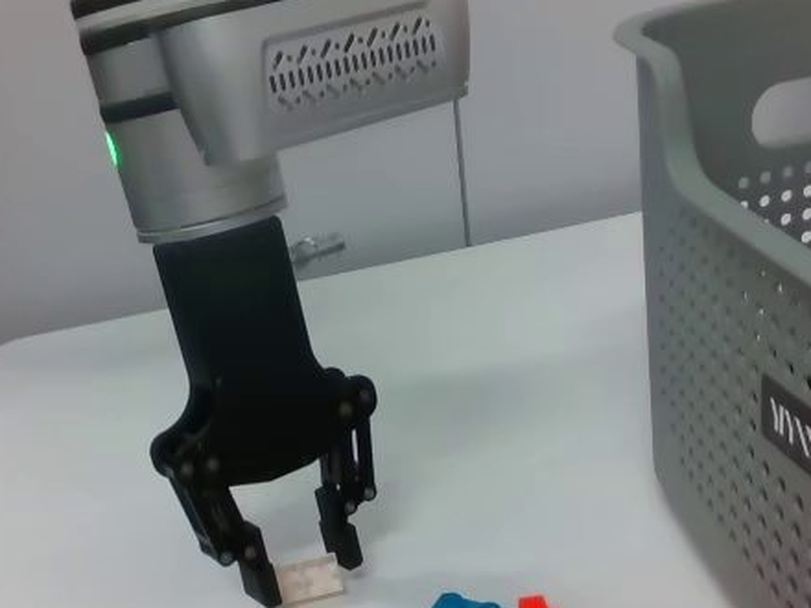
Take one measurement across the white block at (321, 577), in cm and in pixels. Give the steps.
Physical span ≈ 2.7 cm
Opposite edges: (281, 588), (345, 572)
Span in pixels = √((345 - 281)² + (588 - 572)²) = 66 px
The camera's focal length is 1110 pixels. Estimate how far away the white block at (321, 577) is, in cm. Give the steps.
Distance from the camera = focal length × physical span / span in pixels = 1110 × 2.7 / 66 = 45.4 cm
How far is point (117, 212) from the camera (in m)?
0.756
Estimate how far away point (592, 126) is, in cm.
77.3
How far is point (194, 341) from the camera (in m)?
0.380
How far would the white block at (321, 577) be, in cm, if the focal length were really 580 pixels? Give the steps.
Distance from the camera = focal length × physical span / span in pixels = 580 × 2.7 / 66 = 23.7 cm
